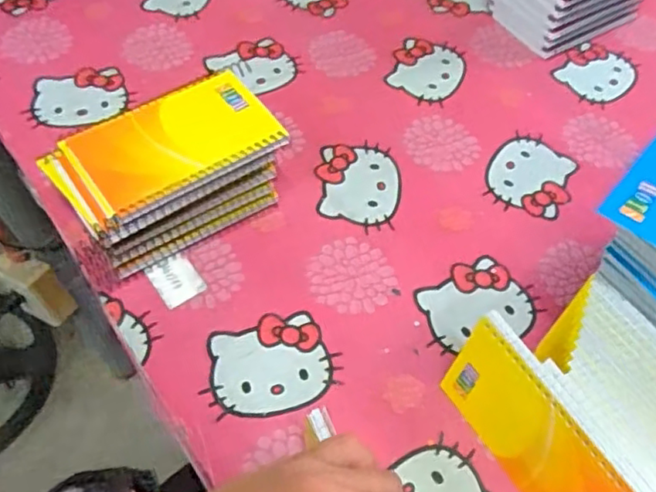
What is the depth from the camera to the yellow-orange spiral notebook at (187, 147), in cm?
43.7
